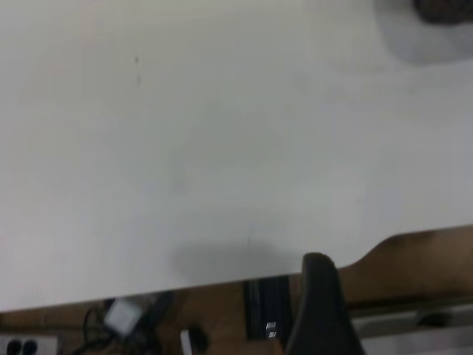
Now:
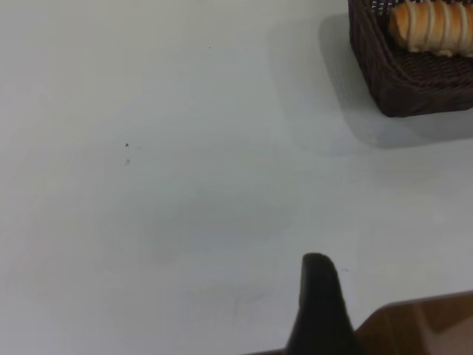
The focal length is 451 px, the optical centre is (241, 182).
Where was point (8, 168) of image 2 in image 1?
[15, 82]
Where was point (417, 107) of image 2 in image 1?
[462, 19]
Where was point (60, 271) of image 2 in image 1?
[82, 194]
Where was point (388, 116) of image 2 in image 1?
[429, 22]
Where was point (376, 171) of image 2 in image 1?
[405, 92]
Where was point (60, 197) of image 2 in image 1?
[73, 116]
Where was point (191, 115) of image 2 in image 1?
[204, 19]
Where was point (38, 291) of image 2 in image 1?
[64, 213]
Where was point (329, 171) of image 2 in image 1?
[353, 92]
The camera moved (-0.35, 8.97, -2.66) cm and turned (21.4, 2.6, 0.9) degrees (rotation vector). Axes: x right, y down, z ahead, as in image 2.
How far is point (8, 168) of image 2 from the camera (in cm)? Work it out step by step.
Same point in image 1: (15, 82)
Lens distortion: small
Without the rotation = (15, 82) rotated by (-21.4, -2.6, -0.9) degrees = (-9, 256)
Shift in y = 256 - 168 = 88 px
Pixels from centre = 256 - 182 = 74 px
Depth = (focal length · move down - pixels from centre · move ahead) / shift = (451 · 8.97 - 74 · (-2.66)) / 88 = (4045.47 - (-196.84)) / 88 = 4242.31 / 88 = 48.2 cm
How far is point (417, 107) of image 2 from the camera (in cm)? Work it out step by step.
Same point in image 1: (462, 19)
Lens distortion: small
Without the rotation = (462, 19) rotated by (-21.4, -2.6, -0.9) degrees = (424, 192)
Shift in y = 192 - 107 = 85 px
Pixels from centre = 192 - 182 = 10 px
Depth = (focal length · move down - pixels from centre · move ahead) / shift = (451 · 8.97 - 10 · (-2.66)) / 85 = (4045.47 - (-26.6)) / 85 = 4072.07 / 85 = 47.9 cm
